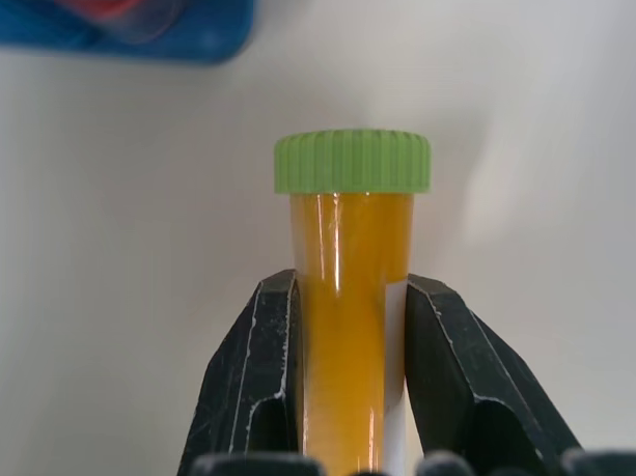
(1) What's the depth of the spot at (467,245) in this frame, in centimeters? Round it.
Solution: 12 centimeters
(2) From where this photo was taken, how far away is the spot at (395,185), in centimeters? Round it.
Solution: 8 centimeters
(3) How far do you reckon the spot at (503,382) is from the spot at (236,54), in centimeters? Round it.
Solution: 12 centimeters
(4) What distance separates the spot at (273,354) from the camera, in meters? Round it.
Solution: 0.06 meters
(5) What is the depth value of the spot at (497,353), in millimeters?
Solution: 65 millimeters
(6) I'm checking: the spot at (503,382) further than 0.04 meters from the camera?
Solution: Yep
